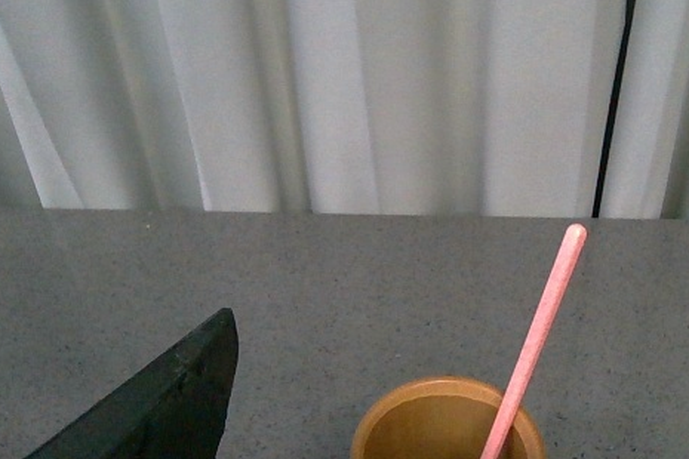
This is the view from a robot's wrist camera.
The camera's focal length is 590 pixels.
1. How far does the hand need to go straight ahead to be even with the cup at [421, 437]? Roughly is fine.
12 centimeters
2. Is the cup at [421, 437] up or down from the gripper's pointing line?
down
